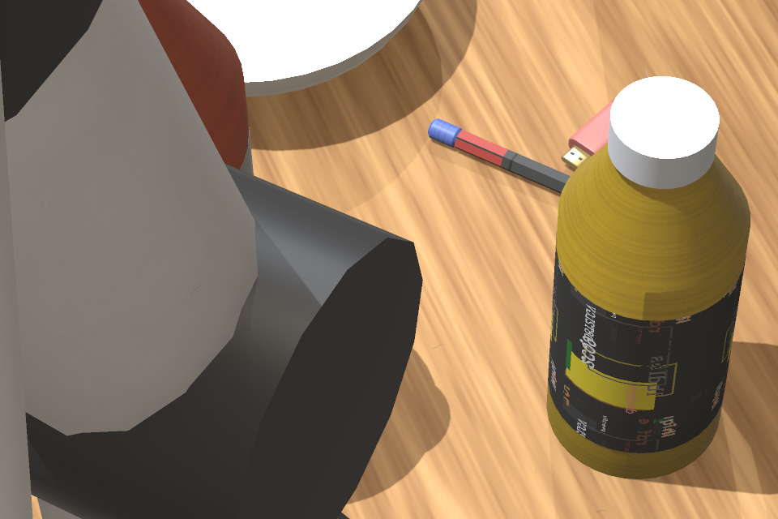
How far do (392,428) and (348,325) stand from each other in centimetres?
23.3

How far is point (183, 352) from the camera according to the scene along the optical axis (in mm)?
529

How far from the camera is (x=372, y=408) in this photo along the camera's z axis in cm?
60.7

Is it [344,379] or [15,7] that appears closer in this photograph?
[15,7]

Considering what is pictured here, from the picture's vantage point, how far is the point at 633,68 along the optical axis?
2.910 feet

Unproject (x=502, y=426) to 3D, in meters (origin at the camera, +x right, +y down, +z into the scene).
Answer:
(0.036, 0.053, 0.795)

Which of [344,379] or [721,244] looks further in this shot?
[721,244]

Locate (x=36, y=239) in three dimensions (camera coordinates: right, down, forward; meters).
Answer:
(-0.065, -0.004, 0.457)

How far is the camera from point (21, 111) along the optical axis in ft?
1.379

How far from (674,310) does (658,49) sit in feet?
0.662

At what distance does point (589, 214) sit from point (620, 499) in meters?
0.114

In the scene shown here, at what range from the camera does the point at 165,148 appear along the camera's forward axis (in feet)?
1.564

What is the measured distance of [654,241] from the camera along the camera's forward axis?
69.8 cm

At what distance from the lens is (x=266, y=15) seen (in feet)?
2.953

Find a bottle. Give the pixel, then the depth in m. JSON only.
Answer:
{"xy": [647, 286], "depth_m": 0.704}

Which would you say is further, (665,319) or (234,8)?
(234,8)

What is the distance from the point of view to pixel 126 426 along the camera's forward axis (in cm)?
54.7

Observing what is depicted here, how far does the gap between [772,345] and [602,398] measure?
0.284 feet
